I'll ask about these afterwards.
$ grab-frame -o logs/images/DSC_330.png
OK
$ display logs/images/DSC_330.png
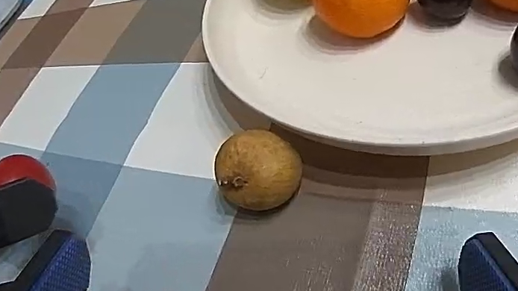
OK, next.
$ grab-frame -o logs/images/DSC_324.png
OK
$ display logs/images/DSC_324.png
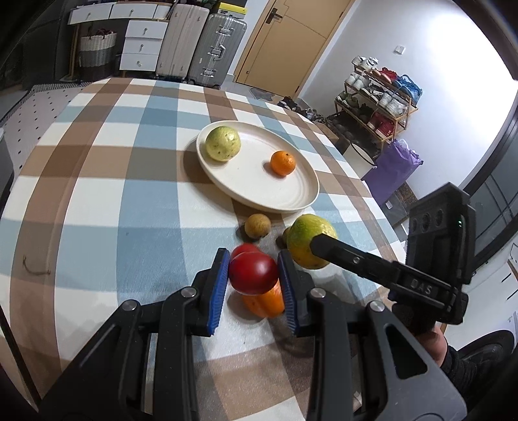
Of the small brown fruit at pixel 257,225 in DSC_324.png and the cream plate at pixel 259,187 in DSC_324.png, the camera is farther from the cream plate.
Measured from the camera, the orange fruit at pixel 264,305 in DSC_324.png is six inches away.
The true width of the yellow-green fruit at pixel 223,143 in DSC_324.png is two inches.
